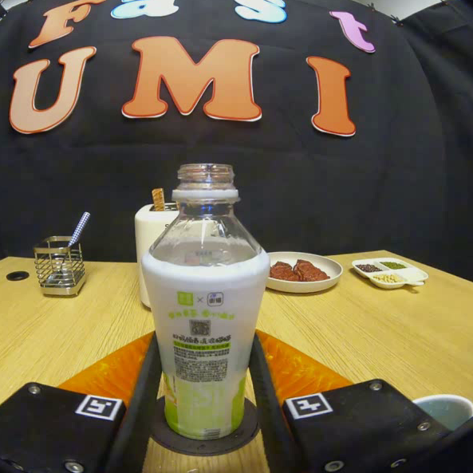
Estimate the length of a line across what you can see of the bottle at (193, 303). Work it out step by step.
True span ≈ 5.0 cm
Endpoints: (151, 311), (264, 291)
Span in the image = √((264 − 151)² + (311 − 291)²) = 115 px
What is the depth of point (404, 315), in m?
0.272
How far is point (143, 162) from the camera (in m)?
0.559
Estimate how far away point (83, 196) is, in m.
0.567
